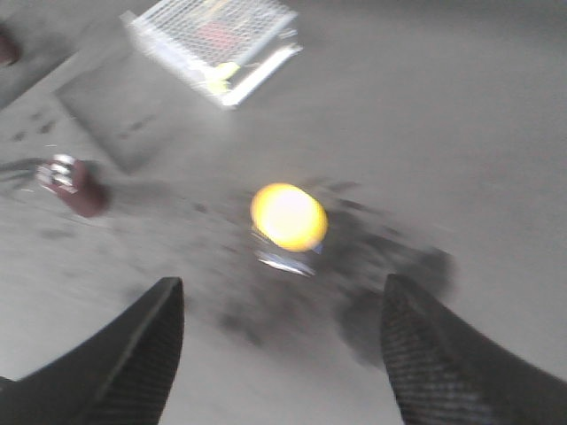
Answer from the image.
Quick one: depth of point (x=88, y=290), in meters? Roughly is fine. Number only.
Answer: 0.33
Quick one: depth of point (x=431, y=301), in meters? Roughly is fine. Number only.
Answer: 0.10
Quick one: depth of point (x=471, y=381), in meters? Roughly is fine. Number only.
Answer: 0.07
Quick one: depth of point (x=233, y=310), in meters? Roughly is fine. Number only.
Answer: 0.32
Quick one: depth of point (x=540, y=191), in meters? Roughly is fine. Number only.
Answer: 0.36
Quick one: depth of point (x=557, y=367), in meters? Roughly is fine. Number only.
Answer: 0.30
